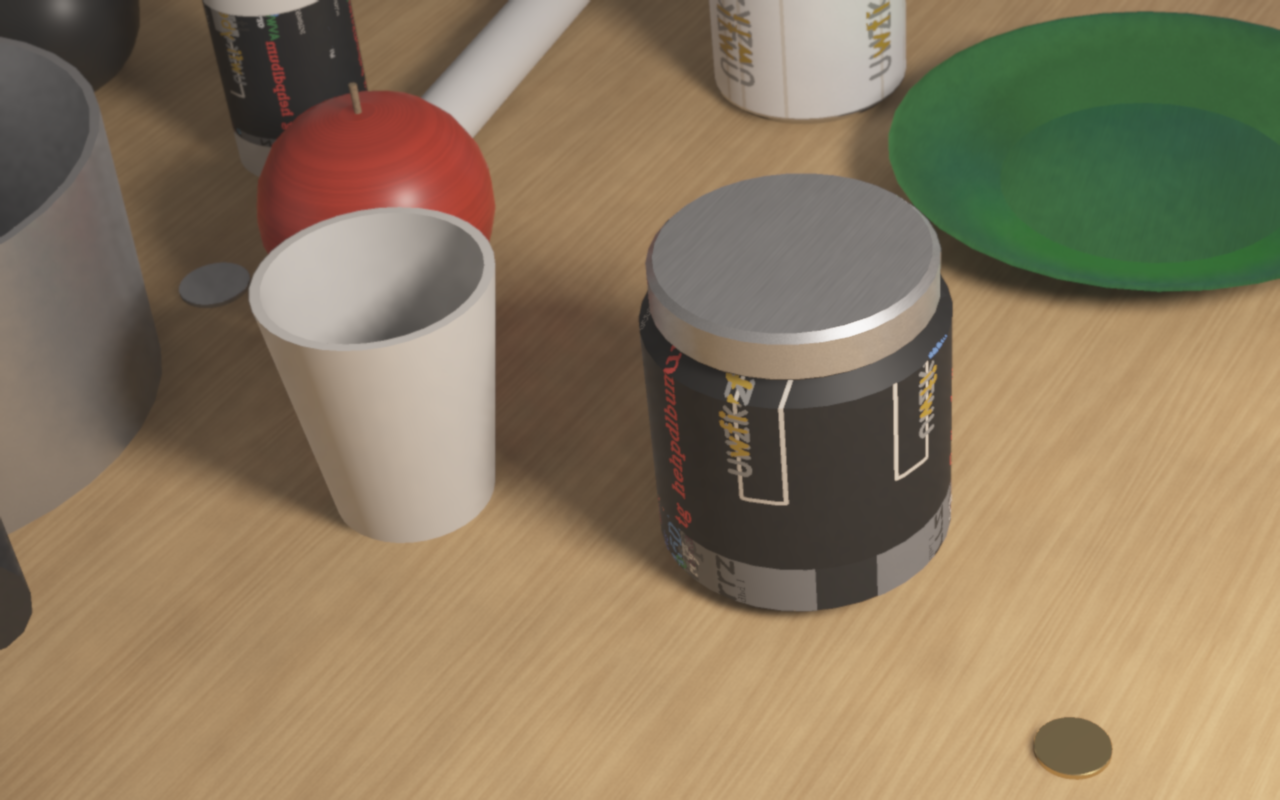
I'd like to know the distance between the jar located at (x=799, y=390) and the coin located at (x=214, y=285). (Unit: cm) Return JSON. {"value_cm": 28.1}
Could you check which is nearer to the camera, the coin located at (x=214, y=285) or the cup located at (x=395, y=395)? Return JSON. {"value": "cup"}
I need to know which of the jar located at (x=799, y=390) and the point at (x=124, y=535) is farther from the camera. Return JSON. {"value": "point at (x=124, y=535)"}
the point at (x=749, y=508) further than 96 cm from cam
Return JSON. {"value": false}
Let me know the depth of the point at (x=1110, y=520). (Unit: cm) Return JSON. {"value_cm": 60.2}
